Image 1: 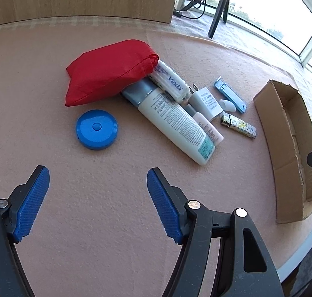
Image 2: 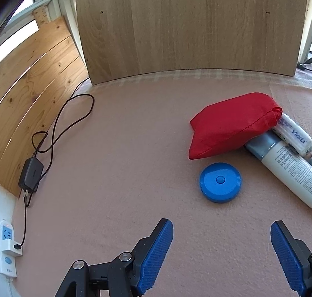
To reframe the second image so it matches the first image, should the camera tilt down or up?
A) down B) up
A

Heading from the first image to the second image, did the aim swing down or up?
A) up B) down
A

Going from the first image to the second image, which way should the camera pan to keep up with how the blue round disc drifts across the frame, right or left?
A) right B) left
A

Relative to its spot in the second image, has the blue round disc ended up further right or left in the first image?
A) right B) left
B

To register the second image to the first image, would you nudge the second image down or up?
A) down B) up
B

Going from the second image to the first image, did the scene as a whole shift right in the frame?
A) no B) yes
A

